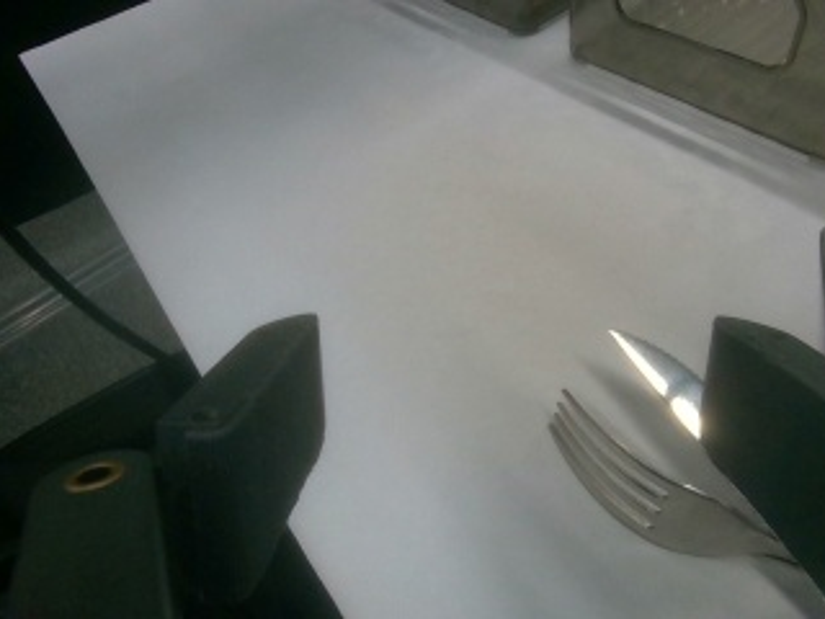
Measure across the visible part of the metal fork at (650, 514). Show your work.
Actual span ≈ 1.8 cm
Edges: (639, 532), (672, 483)
Apparent span = √((672 - 639)² + (532 - 483)²) = 59 px
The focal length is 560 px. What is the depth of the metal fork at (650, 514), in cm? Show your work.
Depth = focal length × actual span / apparent span = 560 × 1.8 / 59 = 17.1 cm
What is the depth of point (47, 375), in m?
1.102
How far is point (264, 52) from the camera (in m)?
0.357
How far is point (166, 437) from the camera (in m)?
0.065
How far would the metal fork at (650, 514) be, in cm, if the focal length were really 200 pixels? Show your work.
Depth = focal length × actual span / apparent span = 200 × 1.8 / 59 = 6.1 cm
